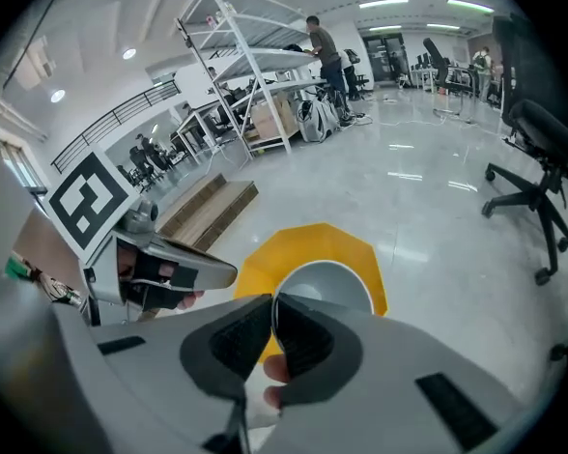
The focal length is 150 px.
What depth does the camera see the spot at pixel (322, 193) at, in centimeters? about 77.3 centimeters
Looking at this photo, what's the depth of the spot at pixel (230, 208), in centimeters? about 85.8 centimeters
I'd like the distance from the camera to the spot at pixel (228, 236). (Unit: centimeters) about 81.6 centimeters
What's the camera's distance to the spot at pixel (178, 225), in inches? about 35.6 inches
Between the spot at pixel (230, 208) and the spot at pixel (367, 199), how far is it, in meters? about 0.760 meters
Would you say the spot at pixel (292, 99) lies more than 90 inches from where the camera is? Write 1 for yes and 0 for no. 0
